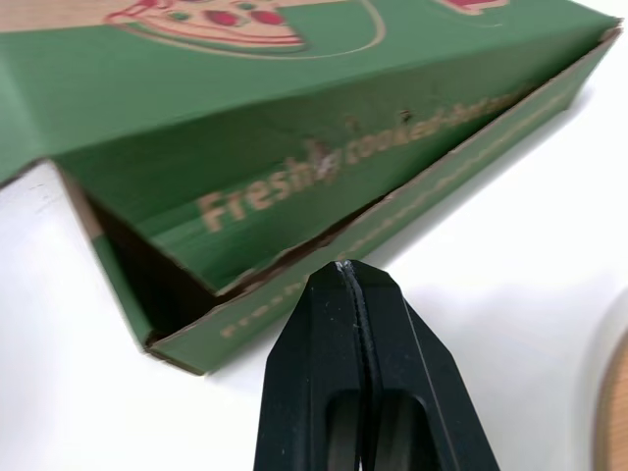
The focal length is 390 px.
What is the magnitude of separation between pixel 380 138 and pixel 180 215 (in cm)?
6.4

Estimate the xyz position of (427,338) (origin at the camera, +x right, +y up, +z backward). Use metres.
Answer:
(0.020, -0.018, -0.069)

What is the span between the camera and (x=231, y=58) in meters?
0.09

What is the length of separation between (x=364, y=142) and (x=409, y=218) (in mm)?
72

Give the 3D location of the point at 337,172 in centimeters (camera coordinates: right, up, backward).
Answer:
(0.7, 1.9, -11.0)

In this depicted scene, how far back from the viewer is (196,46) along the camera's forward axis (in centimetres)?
8.8

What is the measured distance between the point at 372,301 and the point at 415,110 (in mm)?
73

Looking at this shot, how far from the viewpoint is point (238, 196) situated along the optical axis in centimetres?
8.9

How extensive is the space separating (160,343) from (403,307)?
0.07 m

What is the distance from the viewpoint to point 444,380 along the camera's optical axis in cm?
6.2

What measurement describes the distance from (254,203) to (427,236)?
11.2cm

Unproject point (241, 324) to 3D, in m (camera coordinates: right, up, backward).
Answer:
(-0.023, -0.028, -0.122)

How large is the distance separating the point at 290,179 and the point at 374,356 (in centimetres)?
5.1

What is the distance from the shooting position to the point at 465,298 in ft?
0.54

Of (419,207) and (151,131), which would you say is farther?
(419,207)

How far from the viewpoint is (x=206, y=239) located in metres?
0.09

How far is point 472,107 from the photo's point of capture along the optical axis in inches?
5.83

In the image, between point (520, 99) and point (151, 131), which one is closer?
point (151, 131)

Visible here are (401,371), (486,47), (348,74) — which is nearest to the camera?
(401,371)

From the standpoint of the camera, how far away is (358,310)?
73 mm

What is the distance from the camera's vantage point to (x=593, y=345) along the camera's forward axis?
14.7 cm

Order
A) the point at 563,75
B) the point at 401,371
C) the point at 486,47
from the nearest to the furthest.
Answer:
the point at 401,371
the point at 486,47
the point at 563,75

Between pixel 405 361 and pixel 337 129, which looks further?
pixel 337 129
